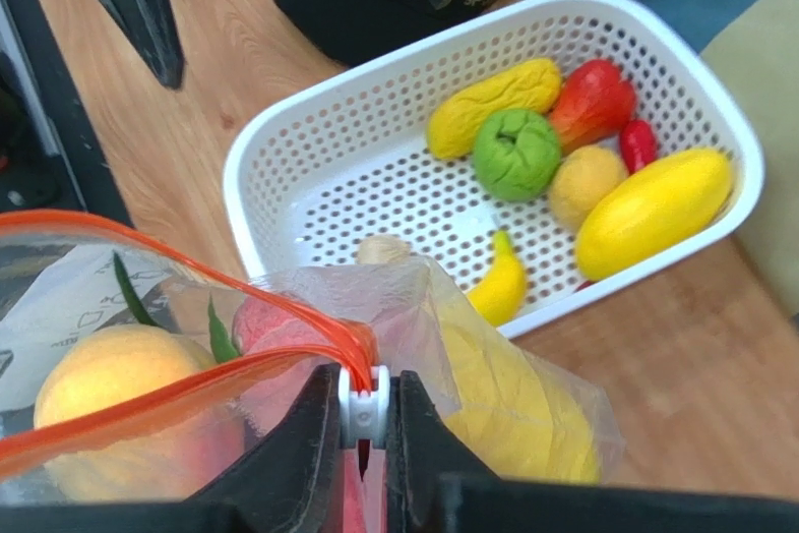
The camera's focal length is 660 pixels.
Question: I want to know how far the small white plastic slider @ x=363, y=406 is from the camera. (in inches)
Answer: 4.8 inches

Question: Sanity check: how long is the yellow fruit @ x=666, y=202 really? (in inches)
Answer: 4.4 inches

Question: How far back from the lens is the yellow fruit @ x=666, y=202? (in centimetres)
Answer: 43.2 centimetres

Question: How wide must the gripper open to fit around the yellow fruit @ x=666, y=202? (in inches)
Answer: 2.1 inches

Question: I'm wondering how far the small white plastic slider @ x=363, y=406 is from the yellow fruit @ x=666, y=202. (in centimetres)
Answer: 38.1 centimetres

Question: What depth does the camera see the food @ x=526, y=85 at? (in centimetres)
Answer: 52.5 centimetres

